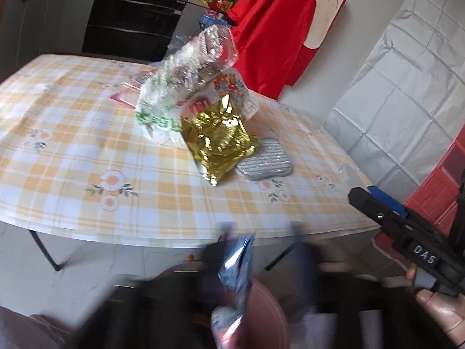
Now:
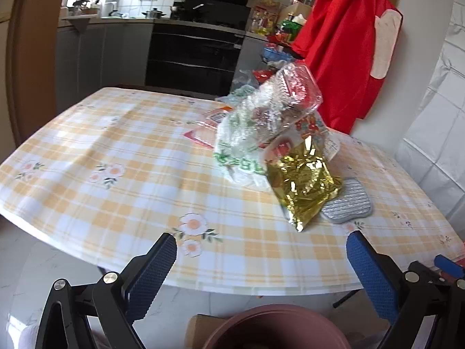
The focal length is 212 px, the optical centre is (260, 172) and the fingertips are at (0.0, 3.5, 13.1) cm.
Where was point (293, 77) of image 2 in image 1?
[214, 37]
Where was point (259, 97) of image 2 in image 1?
[180, 57]
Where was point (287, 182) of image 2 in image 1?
[201, 137]
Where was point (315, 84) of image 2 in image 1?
[234, 45]
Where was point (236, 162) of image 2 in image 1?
[155, 120]
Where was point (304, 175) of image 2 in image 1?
[220, 132]
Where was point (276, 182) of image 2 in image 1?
[190, 138]
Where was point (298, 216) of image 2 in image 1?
[212, 171]
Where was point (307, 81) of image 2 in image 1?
[226, 41]
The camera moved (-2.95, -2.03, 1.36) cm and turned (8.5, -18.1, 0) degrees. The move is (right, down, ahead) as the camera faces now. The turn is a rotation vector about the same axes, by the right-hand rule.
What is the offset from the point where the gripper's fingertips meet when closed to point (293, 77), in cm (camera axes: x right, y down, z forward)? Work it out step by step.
Match in image 1: (214, 37)
Lens distortion: too large to triangulate
Depth by eye ≈ 29.9 cm
Right of the camera ≈ 5.1 cm
Down from the camera ≈ -14.7 cm
Offset = (right, down, depth) − fingertips = (5.1, -14.7, 29.9) − (0.0, 3.5, 13.1) = (5.1, -18.2, 16.8) cm
Would closing now pinch that exact spot? no
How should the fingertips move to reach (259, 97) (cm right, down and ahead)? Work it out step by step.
Match in image 1: (180, 57)
Lens distortion: too large to triangulate
Depth by eye ≈ 33.9 cm
Right of the camera ≈ -0.1 cm
Down from the camera ≈ -12.6 cm
Offset = (right, down, depth) − fingertips = (-0.1, -12.6, 33.9) − (0.0, 3.5, 13.1) = (-0.1, -16.1, 20.8) cm
Would closing now pinch that exact spot? no
